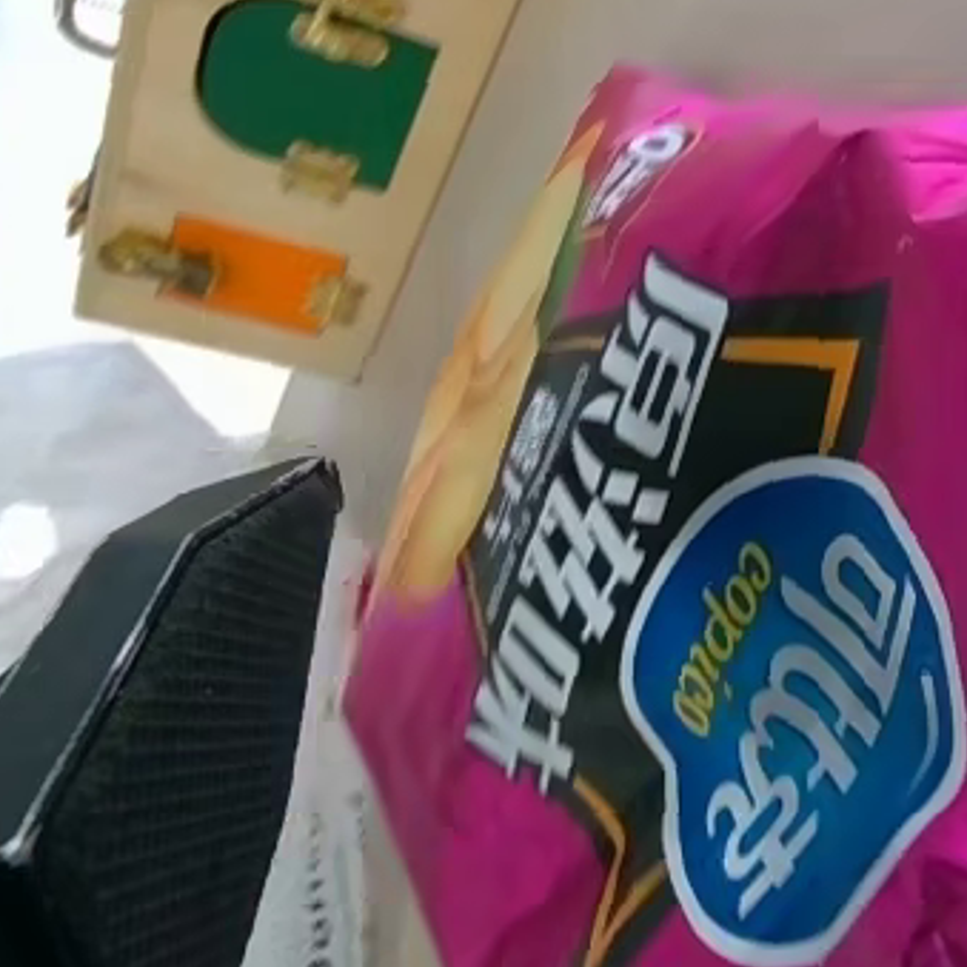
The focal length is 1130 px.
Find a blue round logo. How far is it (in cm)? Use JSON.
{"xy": [791, 666], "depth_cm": 9.3}
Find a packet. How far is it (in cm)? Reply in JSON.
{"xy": [854, 437], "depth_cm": 9.1}
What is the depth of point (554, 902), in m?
0.114
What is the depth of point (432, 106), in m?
0.417
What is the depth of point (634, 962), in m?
0.100
